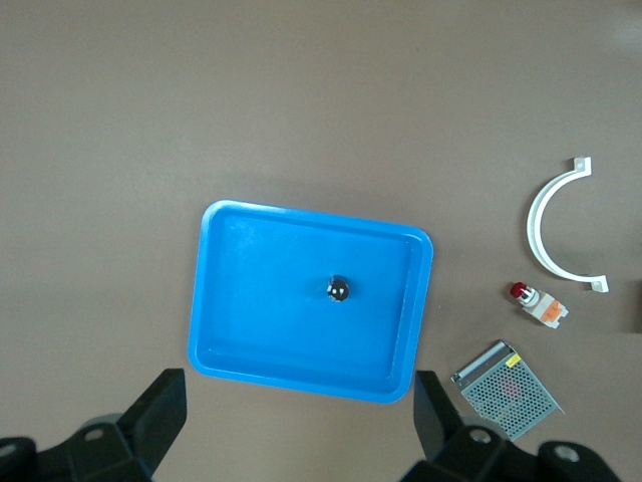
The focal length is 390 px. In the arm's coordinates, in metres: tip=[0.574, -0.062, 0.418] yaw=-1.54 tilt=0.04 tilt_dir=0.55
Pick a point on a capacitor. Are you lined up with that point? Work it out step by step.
Capacitor: at (337, 290)
Going straight down, the gripper lands at: (323, 271)
Offset right in the picture ≈ 0.020 m
Offset up in the picture ≈ -0.022 m
Picture right, in the arm's axes = (cos(yaw), sin(yaw)) = (cos(-1.54), sin(-1.54)) = (0.031, -1.000)
Picture up, in the arm's axes = (-sin(yaw), cos(yaw)) = (1.000, 0.031)
Move = offset right · picture right + offset up · picture up = 0.020 · (0.031, -1.000) + (-0.022) · (1.000, 0.031) = (-0.021, -0.021) m
Goal = tip + move = (0.574, -0.062) + (-0.021, -0.021) = (0.553, -0.083) m
Length of the move = √((-0.021)² + (-0.021)²) = 0.030 m
Lined up (within 0.02 m)? 0.030 ≥ 0.02, so no
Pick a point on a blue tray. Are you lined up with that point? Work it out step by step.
Blue tray: at (242, 300)
Going straight down, the gripper lands at: (323, 271)
Offset right in the picture ≈ -0.125 m
Offset up in the picture ≈ -0.044 m
Picture right, in the arm's axes = (cos(yaw), sin(yaw)) = (cos(-1.54), sin(-1.54)) = (0.031, -1.000)
Picture up, in the arm's axes = (-sin(yaw), cos(yaw)) = (1.000, 0.031)
Move = offset right · picture right + offset up · picture up = -0.125 · (0.031, -1.000) + (-0.044) · (1.000, 0.031) = (-0.048, 0.124) m
Goal = tip + move = (0.574, -0.062) + (-0.048, 0.124) = (0.526, 0.062) m
Length of the move = √((-0.048)² + 0.124²) = 0.133 m
Lined up (within 0.02 m)? 0.133 ≥ 0.02, so no
